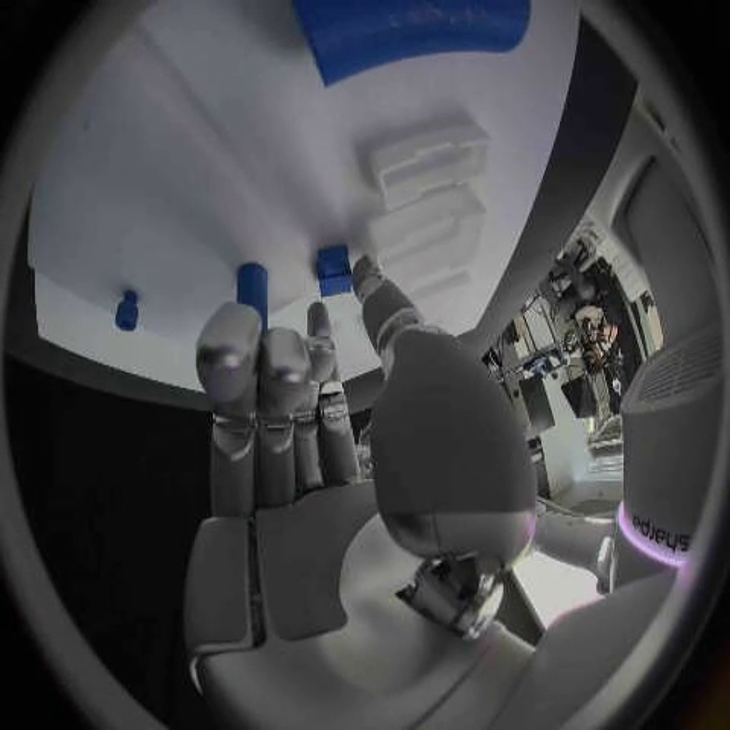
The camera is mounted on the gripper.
**Question:** I need to know if the blue peg at (251, 280) is closer than 8 in to the camera.
(A) Yes
(B) No
**Answer:** (A) Yes

**Question:** I need to know if the small blue block at (335, 269) is closer than 3 in to the camera.
(A) Yes
(B) No
**Answer:** (B) No

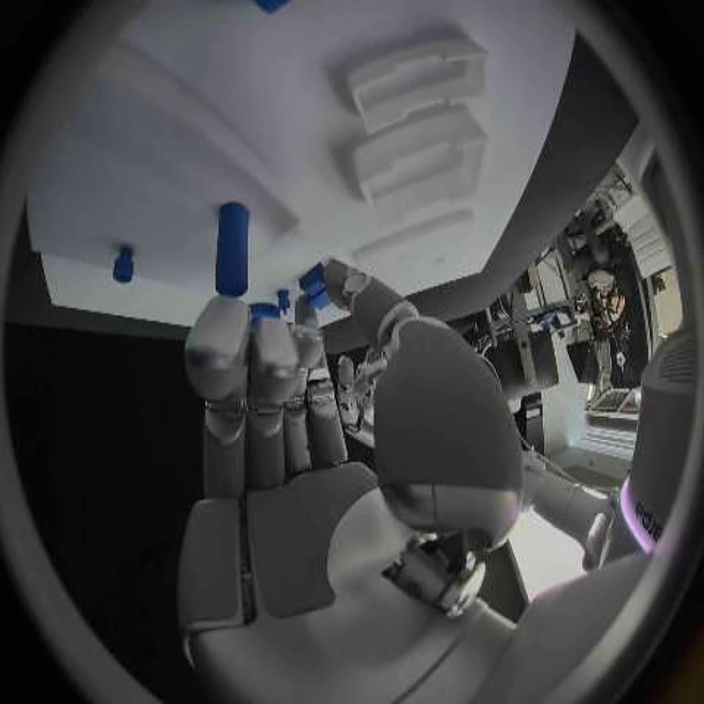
**Question:** I need to know if the blue cylinder at (233, 247) is closer than 2 in to the camera.
(A) Yes
(B) No
**Answer:** (B) No

**Question:** I need to know if the spot at (373, 176) is closer than 5 in to the camera.
(A) Yes
(B) No
**Answer:** (A) Yes

